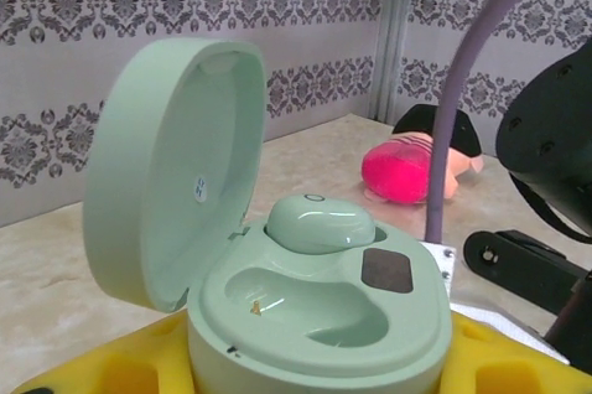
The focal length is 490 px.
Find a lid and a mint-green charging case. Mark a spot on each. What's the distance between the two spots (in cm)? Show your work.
Lid: at (167, 171), depth ≈ 7.5 cm
Mint-green charging case: at (316, 320), depth ≈ 7.4 cm
Offset in the image plane ≈ 3.2 cm
Depth offset = 7.5 - 7.4 = 0.1 cm
Total distance = √(offset in the image plane² + depth offset²) = √(3.2² + 0.1²) = 3.2 cm
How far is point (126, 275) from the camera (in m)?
0.064
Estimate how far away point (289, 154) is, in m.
0.690
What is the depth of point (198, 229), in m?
0.092
